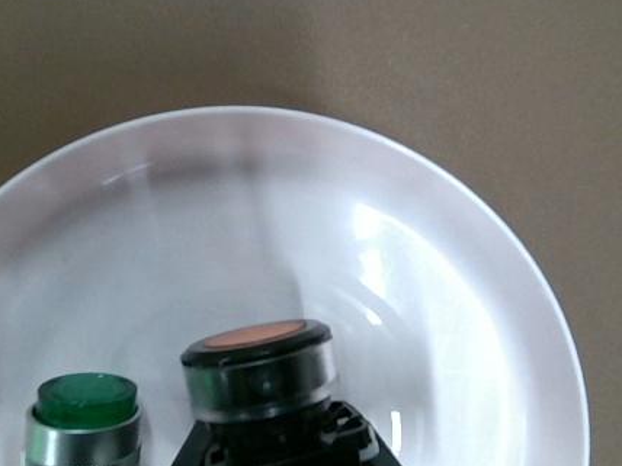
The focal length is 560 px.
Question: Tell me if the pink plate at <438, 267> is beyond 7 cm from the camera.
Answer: yep

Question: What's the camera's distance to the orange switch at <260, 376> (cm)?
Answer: It's 11.5 cm away.

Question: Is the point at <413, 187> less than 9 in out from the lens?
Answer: yep

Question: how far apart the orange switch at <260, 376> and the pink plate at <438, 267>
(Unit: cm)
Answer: Looks like 6.2 cm.

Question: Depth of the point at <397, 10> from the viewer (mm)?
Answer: 154 mm.

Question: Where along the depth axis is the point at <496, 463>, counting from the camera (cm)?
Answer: The camera is 15.5 cm from the point at <496, 463>.

